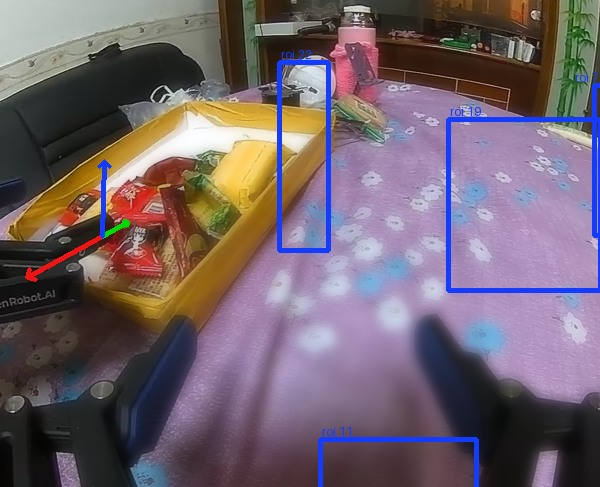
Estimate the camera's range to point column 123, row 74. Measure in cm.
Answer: 112.2
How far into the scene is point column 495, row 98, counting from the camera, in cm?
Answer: 99.4
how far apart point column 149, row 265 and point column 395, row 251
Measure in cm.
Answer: 18.0
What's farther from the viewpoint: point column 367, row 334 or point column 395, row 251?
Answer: point column 395, row 251
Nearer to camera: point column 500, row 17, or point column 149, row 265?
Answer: point column 149, row 265
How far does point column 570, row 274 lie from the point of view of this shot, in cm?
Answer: 22.0
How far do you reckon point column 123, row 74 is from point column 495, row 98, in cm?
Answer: 145.2
